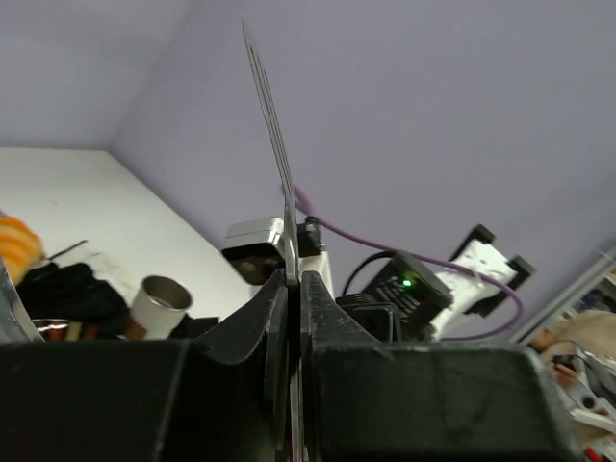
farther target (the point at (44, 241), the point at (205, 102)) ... the point at (205, 102)
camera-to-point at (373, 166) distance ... 81.4 cm
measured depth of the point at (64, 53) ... 67.5 cm
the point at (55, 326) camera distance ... 44.6 cm
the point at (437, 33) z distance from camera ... 73.5 cm
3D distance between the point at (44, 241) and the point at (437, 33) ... 79.3 cm
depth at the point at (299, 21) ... 78.8 cm
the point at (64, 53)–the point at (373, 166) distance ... 62.5 cm
